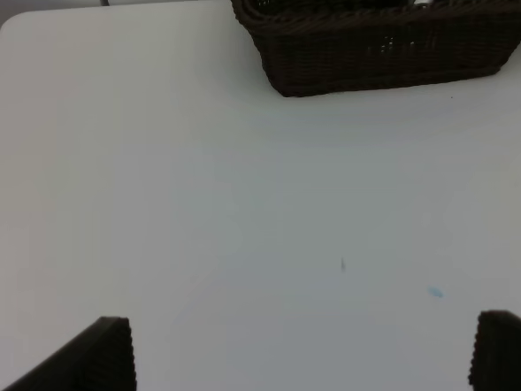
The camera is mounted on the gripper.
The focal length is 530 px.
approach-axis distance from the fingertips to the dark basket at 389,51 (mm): 407
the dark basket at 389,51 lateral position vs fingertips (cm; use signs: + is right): +9.2
